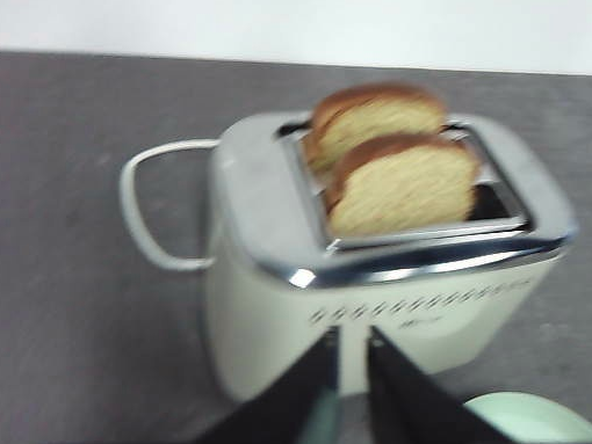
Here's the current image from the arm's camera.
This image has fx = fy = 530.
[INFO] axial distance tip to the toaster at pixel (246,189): 21 centimetres
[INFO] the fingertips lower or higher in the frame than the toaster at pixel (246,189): lower
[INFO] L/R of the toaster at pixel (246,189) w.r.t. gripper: left
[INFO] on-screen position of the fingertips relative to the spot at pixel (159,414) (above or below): above
